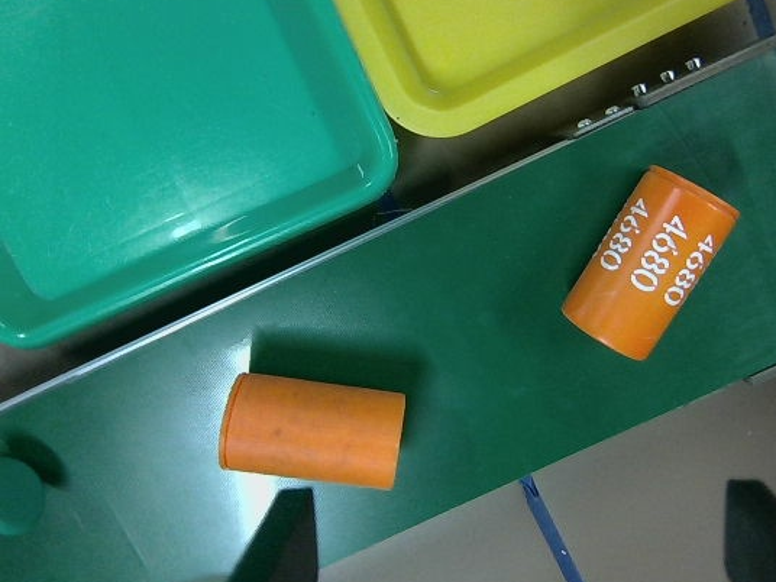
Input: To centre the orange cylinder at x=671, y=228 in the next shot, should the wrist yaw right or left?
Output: right
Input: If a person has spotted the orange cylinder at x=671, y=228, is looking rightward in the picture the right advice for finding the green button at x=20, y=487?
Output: no
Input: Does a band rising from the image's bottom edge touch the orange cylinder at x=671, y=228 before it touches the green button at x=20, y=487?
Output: no
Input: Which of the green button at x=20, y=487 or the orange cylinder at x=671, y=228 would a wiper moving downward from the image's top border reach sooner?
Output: the orange cylinder
